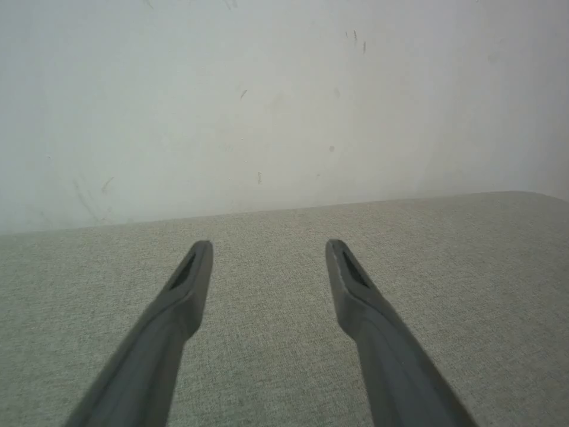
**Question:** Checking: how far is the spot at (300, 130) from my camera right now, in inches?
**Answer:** Roughly 17.4 in.

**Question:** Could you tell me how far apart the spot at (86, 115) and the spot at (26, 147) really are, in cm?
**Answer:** approx 8.8 cm

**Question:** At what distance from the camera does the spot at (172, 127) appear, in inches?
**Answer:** Roughly 15.3 in.

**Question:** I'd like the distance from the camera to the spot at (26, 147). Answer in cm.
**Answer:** About 35.4 cm.

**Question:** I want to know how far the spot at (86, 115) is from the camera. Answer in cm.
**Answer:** About 35.5 cm from the camera.

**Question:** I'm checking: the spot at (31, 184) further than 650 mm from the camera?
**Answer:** no

